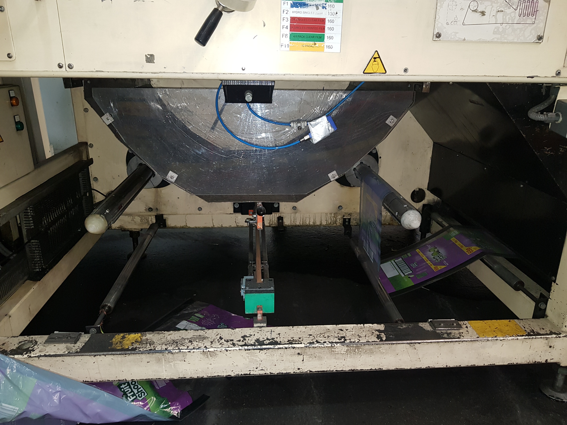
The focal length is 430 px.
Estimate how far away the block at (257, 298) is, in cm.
133.7
